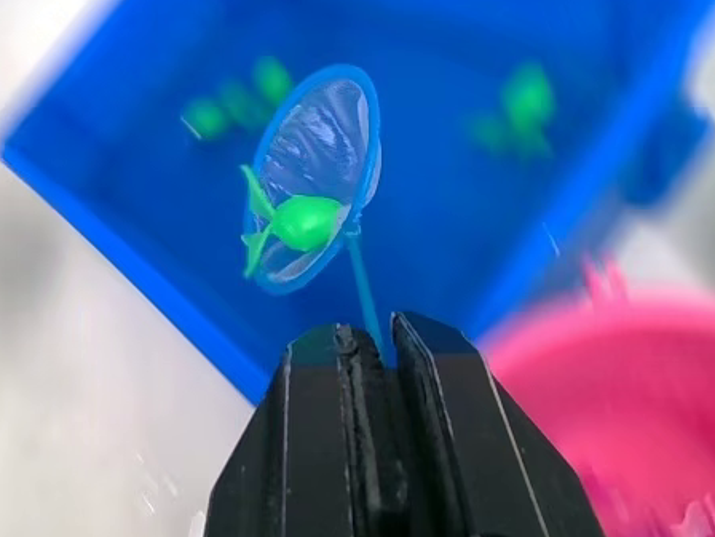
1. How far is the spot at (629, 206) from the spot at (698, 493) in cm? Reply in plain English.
The distance of the spot at (629, 206) from the spot at (698, 493) is about 10.0 centimetres.
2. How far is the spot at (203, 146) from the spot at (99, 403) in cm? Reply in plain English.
The distance of the spot at (203, 146) from the spot at (99, 403) is about 15.1 centimetres.
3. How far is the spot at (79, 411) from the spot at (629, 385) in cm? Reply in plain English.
The distance of the spot at (79, 411) from the spot at (629, 385) is about 27.8 centimetres.
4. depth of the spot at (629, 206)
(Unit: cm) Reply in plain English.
Measured from the camera, the spot at (629, 206) is 23.1 centimetres away.
